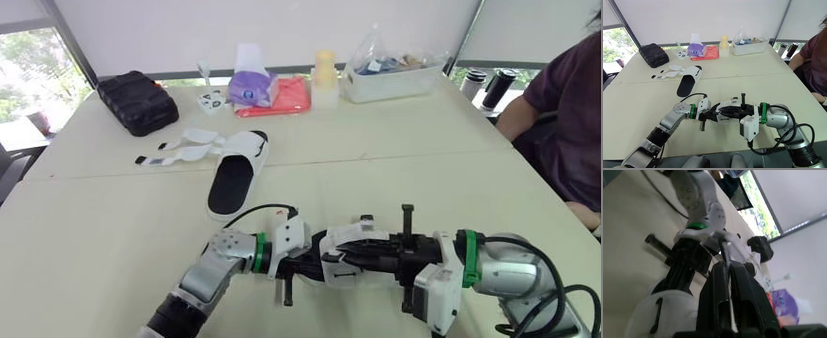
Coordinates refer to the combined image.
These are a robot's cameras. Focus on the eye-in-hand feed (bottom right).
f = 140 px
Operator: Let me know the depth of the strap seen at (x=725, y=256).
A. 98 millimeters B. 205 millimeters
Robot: A
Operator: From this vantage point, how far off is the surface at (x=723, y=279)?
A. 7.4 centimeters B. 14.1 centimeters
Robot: A
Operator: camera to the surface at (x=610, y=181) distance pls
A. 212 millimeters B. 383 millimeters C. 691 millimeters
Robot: A
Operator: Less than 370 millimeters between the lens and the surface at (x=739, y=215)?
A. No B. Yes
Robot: A
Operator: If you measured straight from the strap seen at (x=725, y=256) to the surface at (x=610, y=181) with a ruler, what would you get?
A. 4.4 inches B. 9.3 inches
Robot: B
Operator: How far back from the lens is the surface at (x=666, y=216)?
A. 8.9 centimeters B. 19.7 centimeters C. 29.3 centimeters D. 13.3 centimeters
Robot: C
